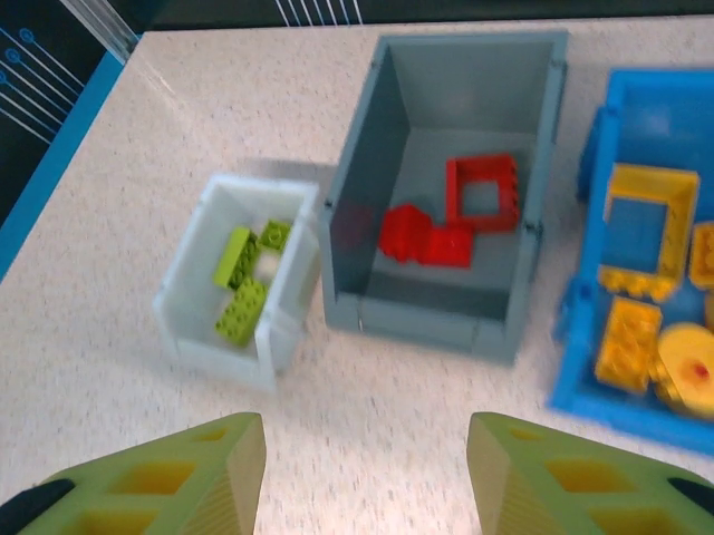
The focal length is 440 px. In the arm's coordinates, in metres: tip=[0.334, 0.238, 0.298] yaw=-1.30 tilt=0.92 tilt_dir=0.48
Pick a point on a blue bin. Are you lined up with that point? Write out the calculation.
Blue bin: pixel (580, 322)
Spot straight below the gripper: (458, 462)
Offset right in the image ≈ 0.085 m
Offset up in the image ≈ 0.072 m
Image right, in the arm's axes = (cos(yaw), sin(yaw)) = (cos(-1.30), sin(-1.30)) = (0.267, -0.964)
Image up, in the arm's axes = (-sin(yaw), cos(yaw)) = (0.964, 0.267)
Move = offset right × image right + offset up × image up = 0.085 × (0.267, -0.964) + 0.072 × (0.964, 0.267) = (0.092, -0.063) m
New position = tip + move = (0.334, 0.238) + (0.092, -0.063) = (0.426, 0.175) m
Length of the move = √(0.092² + (-0.063)²) = 0.112 m
Lined up (within 0.02 m)? 0.112 ≥ 0.02, so no
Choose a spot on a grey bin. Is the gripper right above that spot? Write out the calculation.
Grey bin: pixel (368, 212)
Spot straight below the gripper: (458, 462)
Offset right in the image ≈ -0.054 m
Offset up in the image ≈ 0.204 m
Image right, in the arm's axes = (cos(yaw), sin(yaw)) = (cos(-1.30), sin(-1.30)) = (0.267, -0.964)
Image up, in the arm's axes = (-sin(yaw), cos(yaw)) = (0.964, 0.267)
Move = offset right × image right + offset up × image up = -0.054 × (0.267, -0.964) + 0.204 × (0.964, 0.267) = (0.182, 0.107) m
New position = tip + move = (0.334, 0.238) + (0.182, 0.107) = (0.516, 0.345) m
Length of the move = √(0.182² + 0.107²) = 0.211 m
Lined up (within 0.02 m)? 0.211 ≥ 0.02, so no
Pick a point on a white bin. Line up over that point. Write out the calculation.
White bin: pixel (189, 334)
Spot straight below the gripper: (458, 462)
Offset right in the image ≈ -0.243 m
Offset up in the image ≈ 0.115 m
Image right, in the arm's axes = (cos(yaw), sin(yaw)) = (cos(-1.30), sin(-1.30)) = (0.267, -0.964)
Image up, in the arm's axes = (-sin(yaw), cos(yaw)) = (0.964, 0.267)
Move = offset right × image right + offset up × image up = -0.243 × (0.267, -0.964) + 0.115 × (0.964, 0.267) = (0.046, 0.265) m
New position = tip + move = (0.334, 0.238) + (0.046, 0.265) = (0.380, 0.503) m
Length of the move = √(0.046² + 0.265²) = 0.269 m
Lined up already (within 0.02 m)? 0.269 ≥ 0.02, so no
